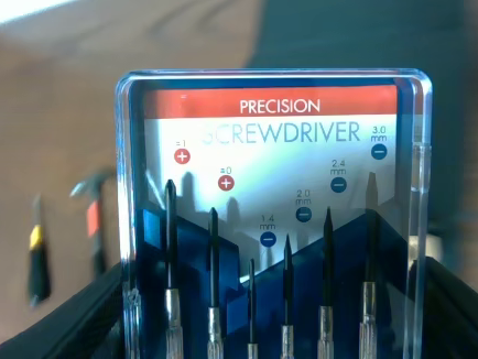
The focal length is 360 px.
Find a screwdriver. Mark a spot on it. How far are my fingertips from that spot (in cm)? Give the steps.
Where the fingertips would meet: pixel (248, 290), depth ≈ 9.5 cm
Screwdriver: pixel (37, 281), depth ≈ 45.3 cm
Ahead = object depth − fingertip depth = 45.3 − 9.5 = 35.8 cm
Right of the fingertips ≈ -26.9 cm
Down from the fingertips ≈ 12.1 cm
Total distance = √(ahead² + right² + down²) = √(35.8² + (-26.9)² + 12.1²) = 46.4 cm
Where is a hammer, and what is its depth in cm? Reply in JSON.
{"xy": [89, 187], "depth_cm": 46.0}
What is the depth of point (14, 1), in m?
0.649
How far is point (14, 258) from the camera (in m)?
0.515
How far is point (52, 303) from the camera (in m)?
0.451
